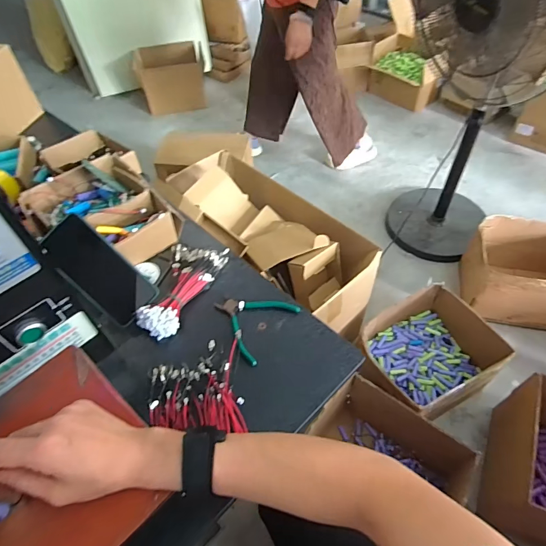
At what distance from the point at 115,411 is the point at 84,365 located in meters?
0.067

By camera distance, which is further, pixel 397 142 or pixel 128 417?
pixel 397 142

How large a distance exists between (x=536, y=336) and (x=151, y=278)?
148.8 cm

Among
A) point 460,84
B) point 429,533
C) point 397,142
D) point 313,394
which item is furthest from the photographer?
point 397,142

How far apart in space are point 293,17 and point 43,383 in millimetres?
1435

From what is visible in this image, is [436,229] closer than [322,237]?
No

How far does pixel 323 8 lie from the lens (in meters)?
1.529

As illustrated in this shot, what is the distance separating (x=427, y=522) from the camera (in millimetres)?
275

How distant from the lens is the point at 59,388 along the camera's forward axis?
1.301ft

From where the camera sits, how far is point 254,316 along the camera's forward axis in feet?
1.901

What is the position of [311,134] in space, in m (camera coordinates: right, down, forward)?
(0.253, -0.906, 2.586)

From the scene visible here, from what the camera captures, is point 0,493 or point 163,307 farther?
point 163,307

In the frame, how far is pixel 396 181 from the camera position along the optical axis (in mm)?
2141

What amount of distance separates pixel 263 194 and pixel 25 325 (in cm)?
102.4

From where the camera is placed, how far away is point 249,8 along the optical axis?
238.4 cm

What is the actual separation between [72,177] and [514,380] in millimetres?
1493

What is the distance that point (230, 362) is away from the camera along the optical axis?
0.533m

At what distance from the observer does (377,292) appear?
1409 millimetres

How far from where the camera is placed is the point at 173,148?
1613mm

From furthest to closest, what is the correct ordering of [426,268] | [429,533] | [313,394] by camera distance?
[426,268]
[313,394]
[429,533]

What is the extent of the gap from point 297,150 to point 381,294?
1349 mm

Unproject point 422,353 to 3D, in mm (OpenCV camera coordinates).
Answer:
(489, 266, 1251)

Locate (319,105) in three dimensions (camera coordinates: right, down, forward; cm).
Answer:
(21.2, -75.5, 178.3)
